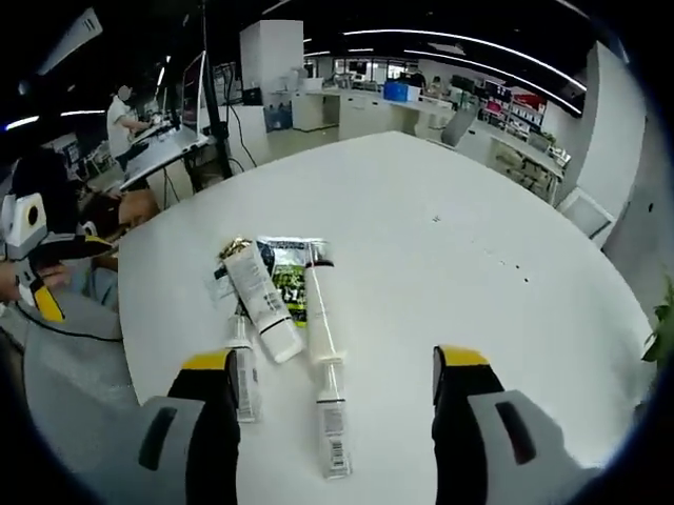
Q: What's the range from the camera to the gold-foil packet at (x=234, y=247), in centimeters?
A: 34.8 centimeters
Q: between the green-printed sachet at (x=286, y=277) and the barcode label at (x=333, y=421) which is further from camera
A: the green-printed sachet
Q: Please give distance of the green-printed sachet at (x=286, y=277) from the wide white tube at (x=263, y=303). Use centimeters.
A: 6.9 centimeters
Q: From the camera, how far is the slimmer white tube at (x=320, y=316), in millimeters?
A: 231 millimeters
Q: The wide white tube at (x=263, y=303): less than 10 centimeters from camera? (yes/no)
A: no
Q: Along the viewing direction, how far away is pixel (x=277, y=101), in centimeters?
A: 329.0 centimeters
